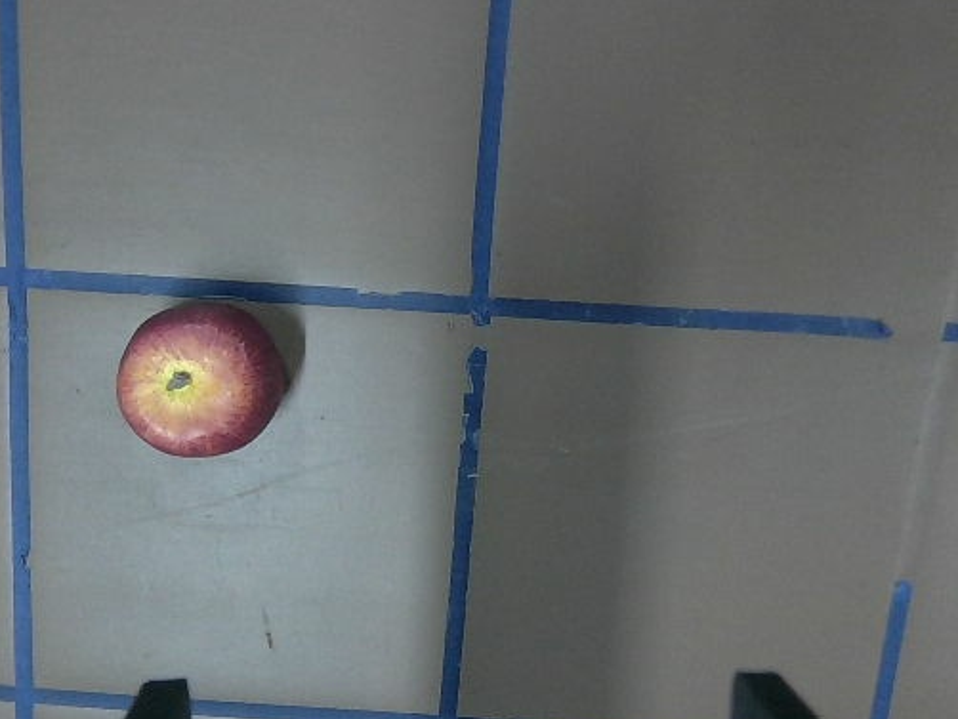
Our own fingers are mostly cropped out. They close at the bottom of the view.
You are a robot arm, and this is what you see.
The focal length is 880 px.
Prompt: How far do the fingertips need to slide left or right to match up with the red apple seen at x=201, y=384?
Response: Relative to the jaws, the side-to-side position of the red apple seen at x=201, y=384 is 9.9 cm to the left.

Prompt: How far forward of the tool tip is the red apple seen at x=201, y=384, along the tool axis?
Response: The approach depth from the fingertips to the red apple seen at x=201, y=384 is about 24.6 cm.

Prompt: image from the wrist: is it up or down to get on the red apple seen at x=201, y=384
Response: In the gripper's camera frame, the direction toward the red apple seen at x=201, y=384 is up.

